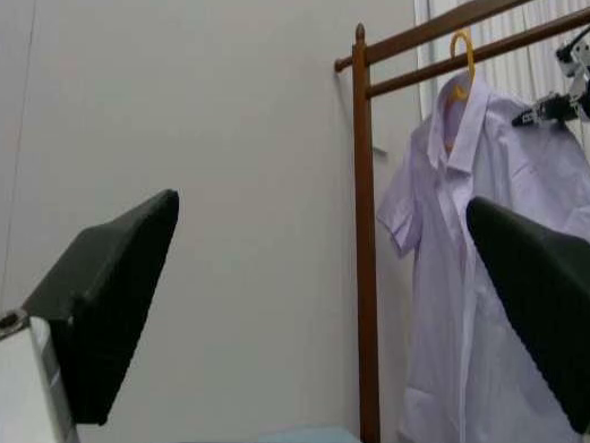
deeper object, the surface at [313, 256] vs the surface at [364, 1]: the surface at [364, 1]
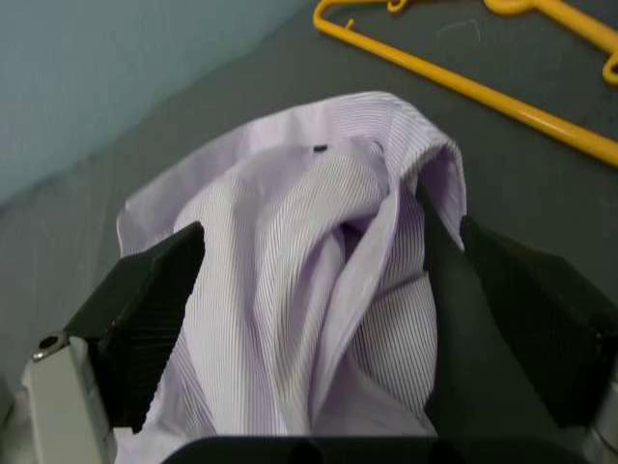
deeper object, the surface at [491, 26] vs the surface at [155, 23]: the surface at [155, 23]
